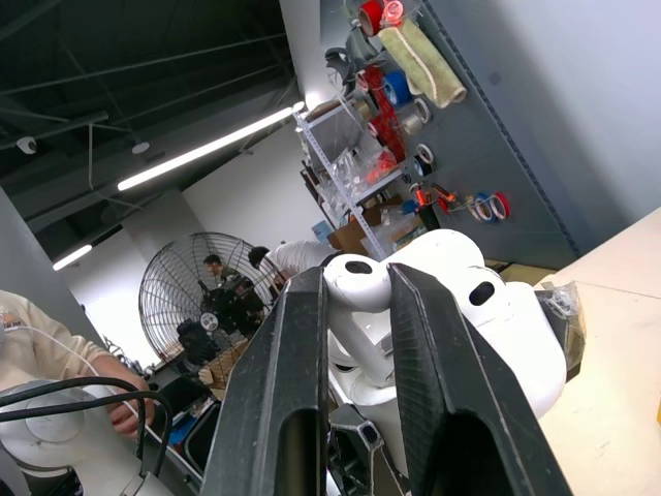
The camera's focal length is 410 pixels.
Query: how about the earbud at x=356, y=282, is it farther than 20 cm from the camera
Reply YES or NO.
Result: NO
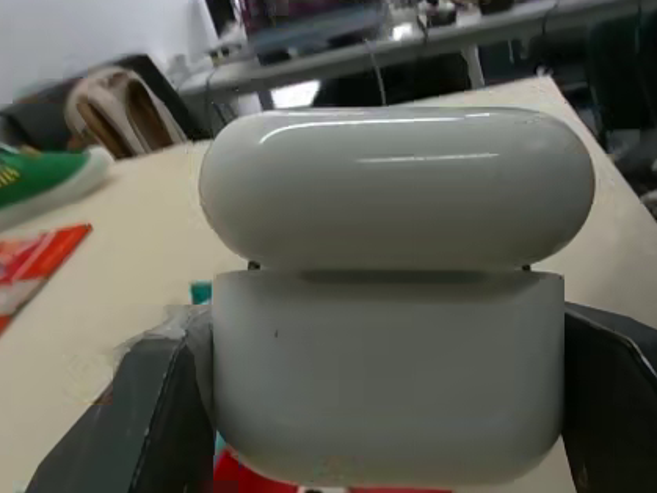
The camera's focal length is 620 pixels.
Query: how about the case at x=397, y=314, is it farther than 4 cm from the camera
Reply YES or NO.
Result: YES
